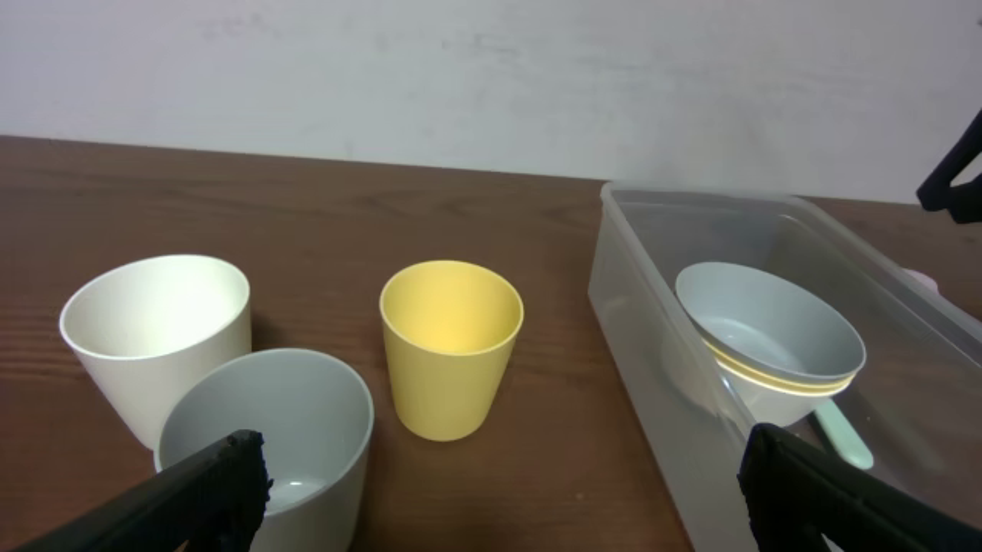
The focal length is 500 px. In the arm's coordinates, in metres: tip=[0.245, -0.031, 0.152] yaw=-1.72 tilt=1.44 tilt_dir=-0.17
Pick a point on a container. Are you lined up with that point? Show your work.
Container: pixel (645, 307)
Spot straight below the gripper: below the picture
Offset right in the picture ≈ 0.104 m
Offset up in the picture ≈ 0.175 m
Picture right, in the arm's axes = (cos(yaw), sin(yaw)) = (cos(-1.72), sin(-1.72)) = (-0.149, -0.989)
Picture up, in the arm's axes = (-sin(yaw), cos(yaw)) = (0.989, -0.149)
Move = offset right * picture right + offset up * picture up = 0.104 * (-0.149, -0.989) + 0.175 * (0.989, -0.149) = (0.158, -0.129) m
Target = tip + move = (0.245, -0.031) + (0.158, -0.129) = (0.403, -0.160) m
Distance to move = sqrt(0.158^2 + (-0.129)^2) = 0.204 m
Lined up (within 0.02 m)? 0.204 >= 0.02, so no
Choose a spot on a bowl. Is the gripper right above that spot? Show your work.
Bowl: pixel (769, 331)
Spot straight below the gripper: below the picture
Offset right in the picture ≈ 0.226 m
Offset up in the picture ≈ 0.222 m
Picture right, in the arm's axes = (cos(yaw), sin(yaw)) = (cos(-1.72), sin(-1.72)) = (-0.149, -0.989)
Picture up, in the arm's axes = (-sin(yaw), cos(yaw)) = (0.989, -0.149)
Move = offset right * picture right + offset up * picture up = 0.226 * (-0.149, -0.989) + 0.222 * (0.989, -0.149) = (0.186, -0.257) m
Target = tip + move = (0.245, -0.031) + (0.186, -0.257) = (0.431, -0.288) m
Distance to move = sqrt(0.186^2 + (-0.257)^2) = 0.317 m
Lined up (within 0.02 m)? 0.317 >= 0.02, so no
